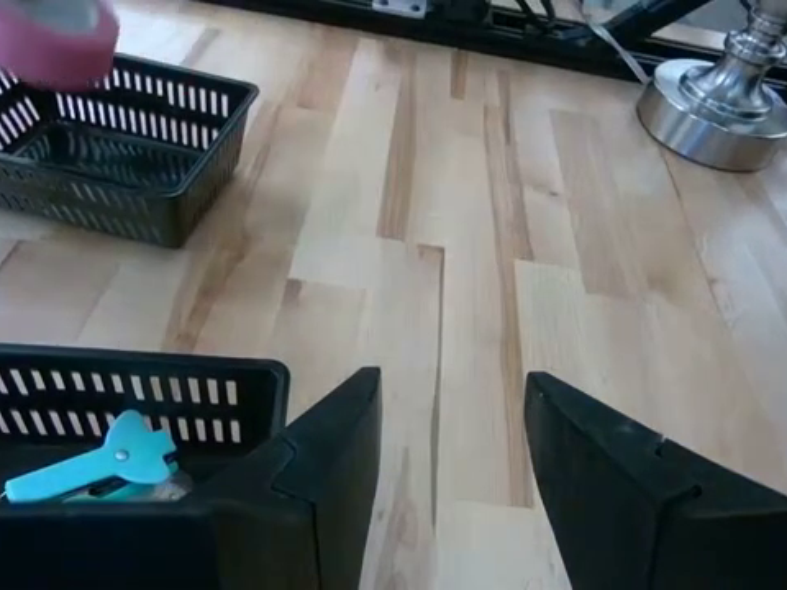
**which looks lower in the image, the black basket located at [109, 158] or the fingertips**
The fingertips.

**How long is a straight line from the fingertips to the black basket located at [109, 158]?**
~12.5 inches.

